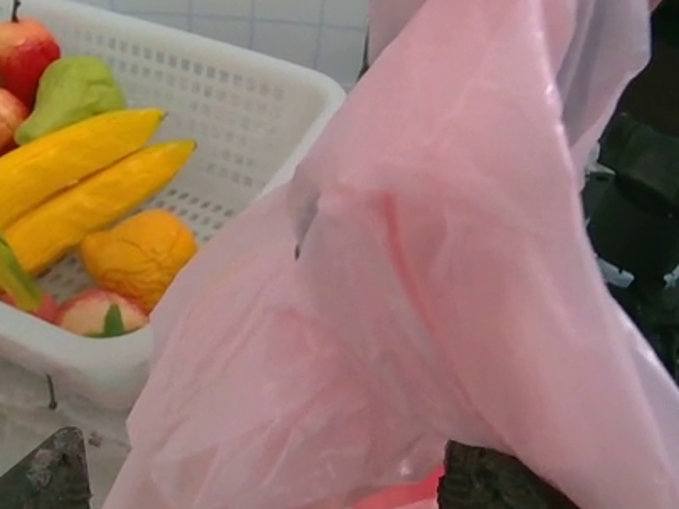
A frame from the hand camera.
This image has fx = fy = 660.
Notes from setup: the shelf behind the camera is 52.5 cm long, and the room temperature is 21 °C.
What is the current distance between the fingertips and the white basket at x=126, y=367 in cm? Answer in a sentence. The separation between the fingertips and the white basket at x=126, y=367 measures 17.8 cm.
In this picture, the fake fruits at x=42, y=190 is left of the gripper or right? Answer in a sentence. For alignment with the fake fruits at x=42, y=190, the direction of travel is left.
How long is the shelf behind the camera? The shelf behind the camera is 52.5 cm long.
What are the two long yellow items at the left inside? A white basket
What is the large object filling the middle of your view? A pink plastic bag
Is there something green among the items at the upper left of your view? Yes, there is a green item at the upper left.
